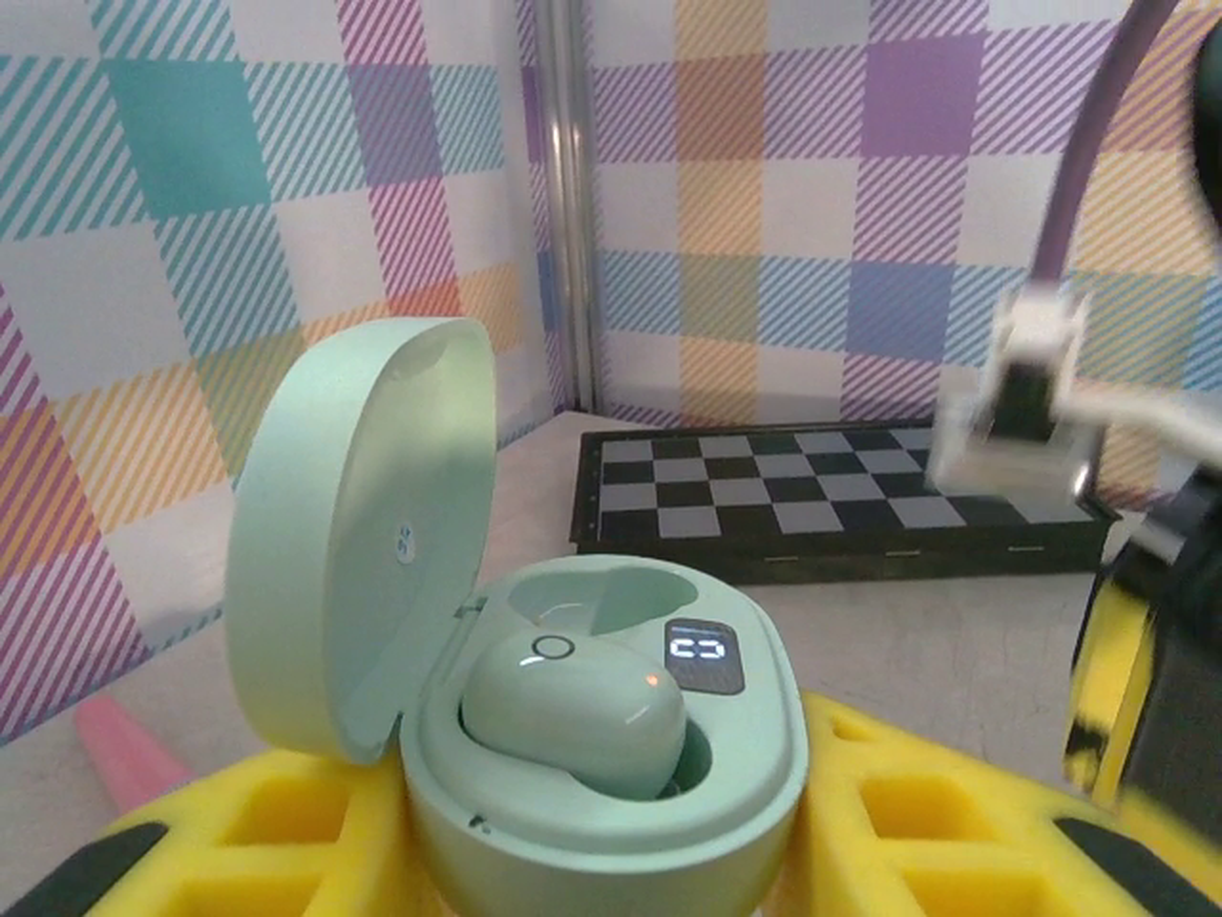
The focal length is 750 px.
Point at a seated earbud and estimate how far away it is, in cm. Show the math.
Location: (573, 711)
Endpoints: (473, 664), (682, 745)
Size in the image = √((682 − 473)² + (745 − 664)²) = 224 px
Actual size ≈ 2.1 cm
Depth = focal length × actual size ÷ size in the image = 750 × 2.1 ÷ 224 = 7.0 cm
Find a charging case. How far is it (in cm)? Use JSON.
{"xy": [573, 812], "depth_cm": 5.8}
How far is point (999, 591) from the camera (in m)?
0.48
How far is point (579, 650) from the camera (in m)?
0.07
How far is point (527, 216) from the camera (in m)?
0.77
